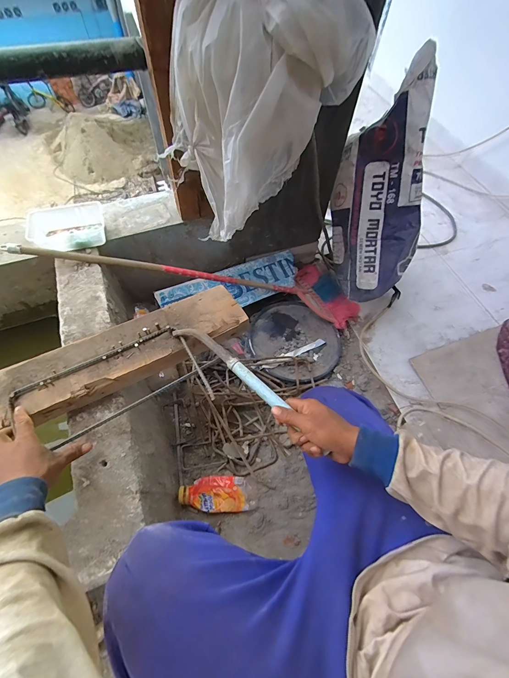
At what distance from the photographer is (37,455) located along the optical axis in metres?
0.401

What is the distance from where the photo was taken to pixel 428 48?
60.1 centimetres

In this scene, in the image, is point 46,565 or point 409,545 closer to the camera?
point 46,565

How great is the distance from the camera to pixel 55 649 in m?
0.241

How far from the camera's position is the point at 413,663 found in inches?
10.52

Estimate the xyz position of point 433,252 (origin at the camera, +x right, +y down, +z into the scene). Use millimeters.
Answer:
(710, -344, 1173)

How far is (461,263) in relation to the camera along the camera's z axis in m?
1.146

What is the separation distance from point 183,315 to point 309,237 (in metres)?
0.608

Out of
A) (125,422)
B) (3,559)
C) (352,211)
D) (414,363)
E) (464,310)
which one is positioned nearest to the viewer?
(3,559)

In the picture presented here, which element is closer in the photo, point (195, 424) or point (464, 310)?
point (195, 424)

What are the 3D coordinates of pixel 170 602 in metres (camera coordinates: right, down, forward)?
(-0.092, 0.290, 0.324)

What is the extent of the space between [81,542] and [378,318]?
951 millimetres

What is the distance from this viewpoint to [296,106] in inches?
18.14

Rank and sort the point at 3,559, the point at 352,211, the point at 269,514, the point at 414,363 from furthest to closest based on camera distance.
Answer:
1. the point at 414,363
2. the point at 352,211
3. the point at 269,514
4. the point at 3,559

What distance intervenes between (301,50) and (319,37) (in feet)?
0.089

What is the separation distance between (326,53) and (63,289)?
2.191ft

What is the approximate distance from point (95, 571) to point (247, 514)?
357 millimetres

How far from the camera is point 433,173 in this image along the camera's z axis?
1518mm

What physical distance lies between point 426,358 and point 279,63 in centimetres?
83.2

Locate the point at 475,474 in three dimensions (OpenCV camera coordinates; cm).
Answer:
(26.6, 16.4, 35.6)

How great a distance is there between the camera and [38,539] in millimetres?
313

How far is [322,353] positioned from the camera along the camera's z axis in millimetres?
924

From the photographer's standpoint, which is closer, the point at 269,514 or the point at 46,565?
the point at 46,565
